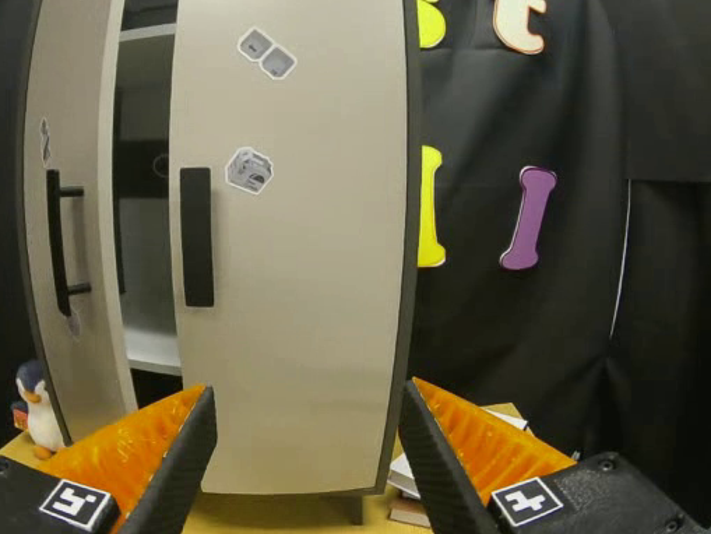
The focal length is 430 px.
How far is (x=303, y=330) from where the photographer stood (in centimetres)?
46.4

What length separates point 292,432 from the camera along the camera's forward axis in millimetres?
500

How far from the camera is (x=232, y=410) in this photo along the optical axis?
0.48 m

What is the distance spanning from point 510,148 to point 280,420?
87.8 cm

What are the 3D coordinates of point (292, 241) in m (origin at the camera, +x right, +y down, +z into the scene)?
(-0.065, -0.030, 0.435)

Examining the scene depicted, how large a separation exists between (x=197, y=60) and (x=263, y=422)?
1.598 ft

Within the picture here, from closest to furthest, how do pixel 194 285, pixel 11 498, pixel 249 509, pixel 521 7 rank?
1. pixel 11 498
2. pixel 194 285
3. pixel 249 509
4. pixel 521 7

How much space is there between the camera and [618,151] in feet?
3.21

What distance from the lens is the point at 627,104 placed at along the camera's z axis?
94.2 centimetres

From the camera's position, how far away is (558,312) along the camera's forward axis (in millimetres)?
1081

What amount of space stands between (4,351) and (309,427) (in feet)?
3.34

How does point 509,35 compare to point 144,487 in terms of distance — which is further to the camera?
point 509,35

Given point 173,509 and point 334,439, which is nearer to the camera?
point 173,509

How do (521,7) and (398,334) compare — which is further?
(521,7)

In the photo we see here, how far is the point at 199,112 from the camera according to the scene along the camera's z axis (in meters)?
0.38

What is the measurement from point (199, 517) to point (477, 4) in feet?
4.72

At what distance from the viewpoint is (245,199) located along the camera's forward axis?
415 millimetres

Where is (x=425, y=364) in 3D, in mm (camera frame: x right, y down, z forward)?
(190, 291, 1088)

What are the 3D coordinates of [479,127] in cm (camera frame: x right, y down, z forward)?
(31.3, -37.4, 94.5)

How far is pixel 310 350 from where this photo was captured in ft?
1.55

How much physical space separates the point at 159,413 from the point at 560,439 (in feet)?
4.73

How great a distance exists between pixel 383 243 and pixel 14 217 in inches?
39.97

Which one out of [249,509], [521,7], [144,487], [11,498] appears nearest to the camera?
[11,498]
